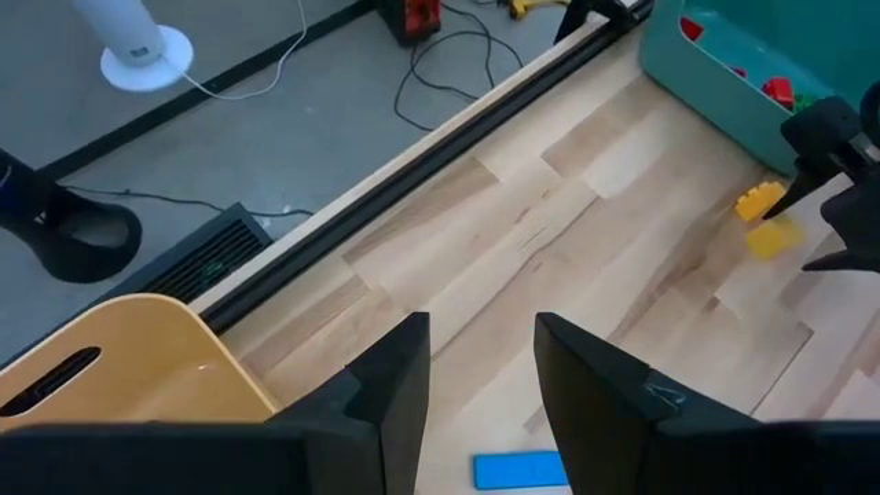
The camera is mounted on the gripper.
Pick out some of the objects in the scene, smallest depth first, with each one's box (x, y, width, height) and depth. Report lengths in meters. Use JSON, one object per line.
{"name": "orange plastic bin", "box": [0, 294, 276, 138], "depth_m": 0.323}
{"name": "blue block", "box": [473, 451, 95, 40], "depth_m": 0.346}
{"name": "red toy block", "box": [679, 16, 25, 25], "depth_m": 0.525}
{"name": "teal plastic bin", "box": [639, 0, 241, 175], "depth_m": 0.541}
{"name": "white cylindrical device", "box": [73, 0, 91, 66], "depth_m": 1.370}

